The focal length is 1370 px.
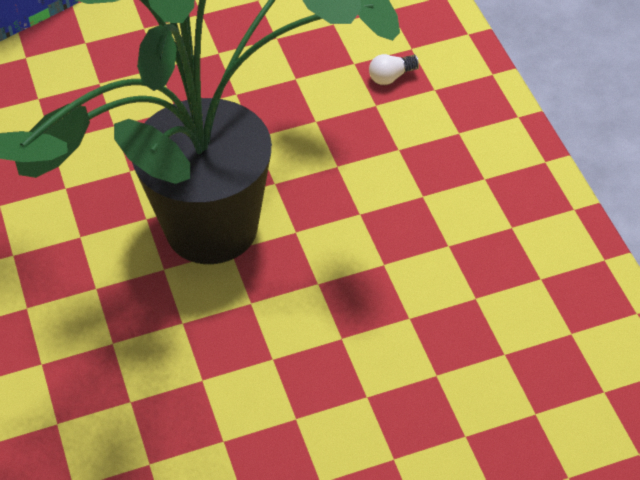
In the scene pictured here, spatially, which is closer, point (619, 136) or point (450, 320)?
point (450, 320)

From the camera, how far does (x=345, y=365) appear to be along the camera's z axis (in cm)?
87.0

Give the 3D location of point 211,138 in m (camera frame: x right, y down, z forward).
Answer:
(-0.070, -0.065, 0.884)

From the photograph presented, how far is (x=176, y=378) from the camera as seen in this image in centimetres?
86.7

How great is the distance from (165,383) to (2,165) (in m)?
0.227

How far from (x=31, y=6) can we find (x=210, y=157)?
272mm

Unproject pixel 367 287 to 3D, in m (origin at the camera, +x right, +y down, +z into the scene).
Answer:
(0.031, 0.031, 0.908)

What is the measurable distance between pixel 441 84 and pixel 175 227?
0.253 metres

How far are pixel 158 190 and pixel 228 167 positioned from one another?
0.154 feet

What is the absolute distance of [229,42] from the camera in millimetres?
1056

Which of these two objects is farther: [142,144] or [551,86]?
[551,86]

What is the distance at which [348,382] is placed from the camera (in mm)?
862

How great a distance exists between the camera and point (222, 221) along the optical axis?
87.6 centimetres

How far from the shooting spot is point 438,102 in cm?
101.2

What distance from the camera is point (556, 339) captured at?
0.879 m

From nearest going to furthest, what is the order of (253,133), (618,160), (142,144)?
(142,144)
(253,133)
(618,160)

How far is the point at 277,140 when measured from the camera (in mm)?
992
